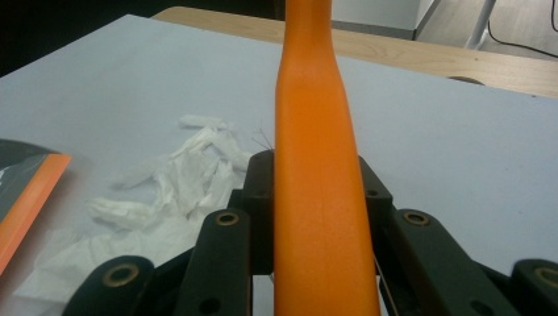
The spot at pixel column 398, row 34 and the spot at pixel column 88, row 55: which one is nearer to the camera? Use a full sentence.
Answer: Out of the spot at pixel column 398, row 34 and the spot at pixel column 88, row 55, closest to the camera is the spot at pixel column 88, row 55.
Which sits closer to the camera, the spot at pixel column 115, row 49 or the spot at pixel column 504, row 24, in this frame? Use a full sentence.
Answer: Looking at the spot at pixel column 115, row 49 and the spot at pixel column 504, row 24, what sits nearer the lens is the spot at pixel column 115, row 49.
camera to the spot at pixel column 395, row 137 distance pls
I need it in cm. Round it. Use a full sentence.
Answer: The camera is separated from the spot at pixel column 395, row 137 by 23cm.
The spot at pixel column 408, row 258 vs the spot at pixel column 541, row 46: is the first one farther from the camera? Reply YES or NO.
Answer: NO.
